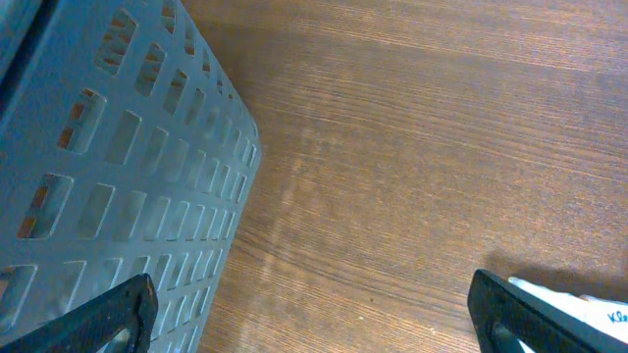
<question>Quick one: depth of pixel (28, 199)?</question>
<answer>11.2 cm.</answer>
<question>ok so pixel (584, 22) and pixel (136, 35), which one is further away from the camera in this shot</question>
<answer>Pixel (584, 22).</answer>
<question>Pick the farther one: pixel (134, 79) or pixel (249, 219).</question>
<answer>Pixel (249, 219).</answer>
<question>Looking at this photo, what's the depth of pixel (507, 270)?</question>
<answer>29.1 cm.</answer>
